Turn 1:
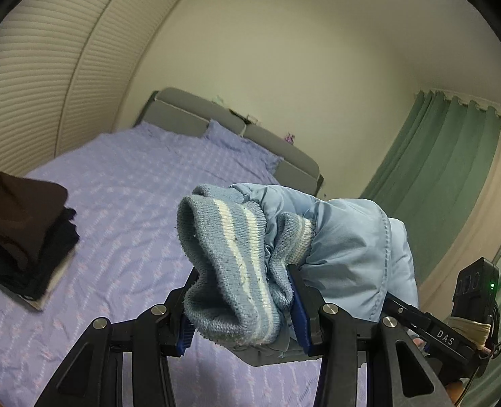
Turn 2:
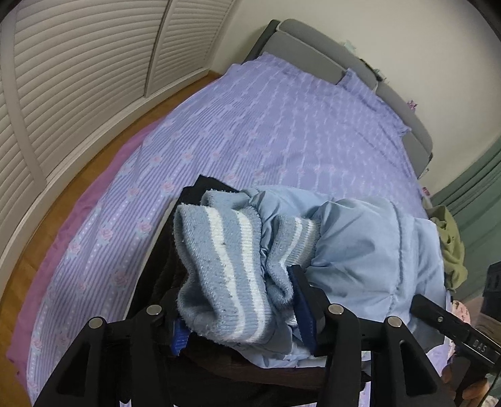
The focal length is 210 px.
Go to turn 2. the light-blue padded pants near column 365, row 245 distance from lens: 0.107 m
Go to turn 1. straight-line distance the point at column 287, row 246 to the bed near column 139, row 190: 0.826 m
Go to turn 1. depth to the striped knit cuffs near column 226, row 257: 0.087 m
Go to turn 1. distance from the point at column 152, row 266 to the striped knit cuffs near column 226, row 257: 0.548 m
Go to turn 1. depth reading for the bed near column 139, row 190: 0.781 m
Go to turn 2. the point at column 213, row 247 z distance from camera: 0.085 m
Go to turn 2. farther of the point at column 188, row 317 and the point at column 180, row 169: the point at column 180, row 169
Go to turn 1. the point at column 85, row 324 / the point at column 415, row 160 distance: 2.555 m
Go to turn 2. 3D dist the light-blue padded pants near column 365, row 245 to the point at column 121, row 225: 0.305 m
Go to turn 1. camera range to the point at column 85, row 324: 0.287 m
